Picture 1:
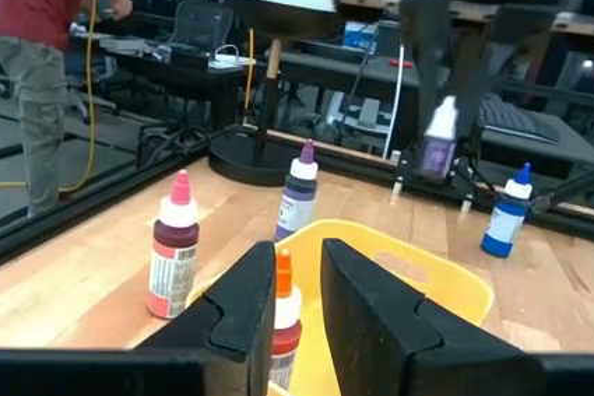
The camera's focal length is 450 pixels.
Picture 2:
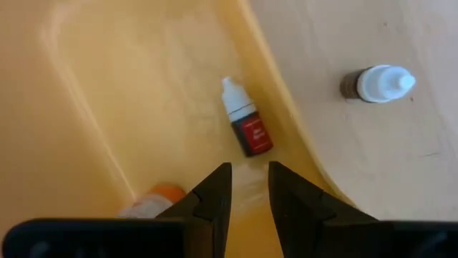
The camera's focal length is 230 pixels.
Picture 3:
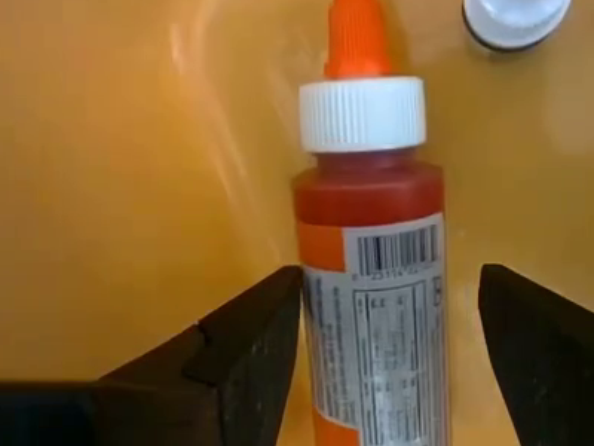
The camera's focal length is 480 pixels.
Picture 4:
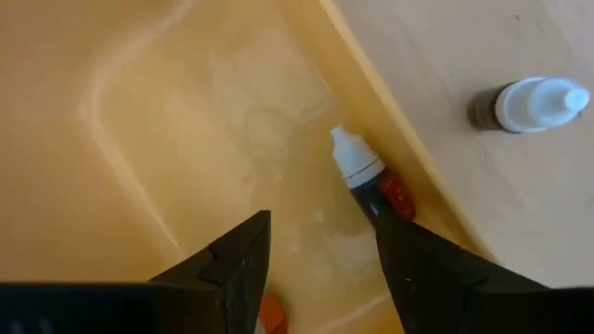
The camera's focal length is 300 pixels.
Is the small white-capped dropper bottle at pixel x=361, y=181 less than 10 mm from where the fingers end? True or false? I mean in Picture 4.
false
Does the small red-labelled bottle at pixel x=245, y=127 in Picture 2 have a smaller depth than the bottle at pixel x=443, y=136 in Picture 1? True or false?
true
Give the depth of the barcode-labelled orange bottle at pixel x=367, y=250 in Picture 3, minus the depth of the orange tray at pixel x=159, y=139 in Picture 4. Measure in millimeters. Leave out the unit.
-51
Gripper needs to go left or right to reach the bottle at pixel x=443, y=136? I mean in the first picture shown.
right
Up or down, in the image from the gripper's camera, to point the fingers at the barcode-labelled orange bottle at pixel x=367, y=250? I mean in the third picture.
up
